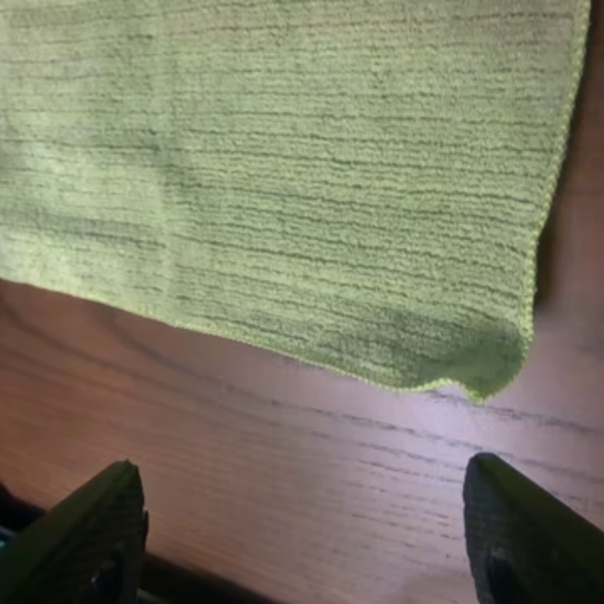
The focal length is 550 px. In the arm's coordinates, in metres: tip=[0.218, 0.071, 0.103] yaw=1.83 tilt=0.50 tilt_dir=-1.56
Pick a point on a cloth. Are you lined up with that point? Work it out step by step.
Cloth: at (267, 165)
Where the gripper would land: (448, 309)
Gap right in the image ≈ -0.075 m
Gap up in the image ≈ 0.047 m
Image right, in the arm's axes = (cos(yaw), sin(yaw)) = (cos(1.83), sin(1.83)) = (-0.256, 0.967)
Image up, in the arm's axes = (-sin(yaw), cos(yaw)) = (-0.967, -0.256)
Move = gap right × image right + gap up × image up = -0.075 × (-0.256, 0.967) + 0.047 × (-0.967, -0.256) = (-0.026, -0.085) m
New position = tip + move = (0.218, 0.071) + (-0.026, -0.085) = (0.192, -0.014) m
Length of the move = √((-0.026)² + (-0.085)²) = 0.089 m
Lined up (within 0.02 m)? 0.089 ≥ 0.02, so no
